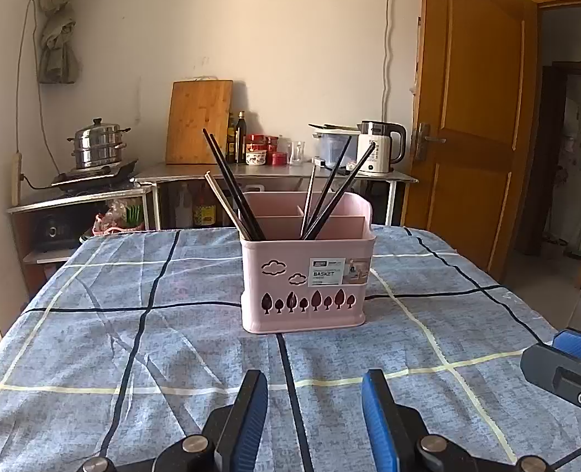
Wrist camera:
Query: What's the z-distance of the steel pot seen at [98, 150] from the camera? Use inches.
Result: 52 in
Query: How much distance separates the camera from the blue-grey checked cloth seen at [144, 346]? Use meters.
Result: 0.34 m
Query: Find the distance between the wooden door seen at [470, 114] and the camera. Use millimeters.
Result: 1468 mm
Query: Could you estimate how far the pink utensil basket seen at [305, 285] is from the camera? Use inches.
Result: 15 in
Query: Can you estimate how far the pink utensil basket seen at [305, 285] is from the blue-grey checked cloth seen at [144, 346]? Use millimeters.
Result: 193 mm
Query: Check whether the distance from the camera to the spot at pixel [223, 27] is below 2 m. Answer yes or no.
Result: yes
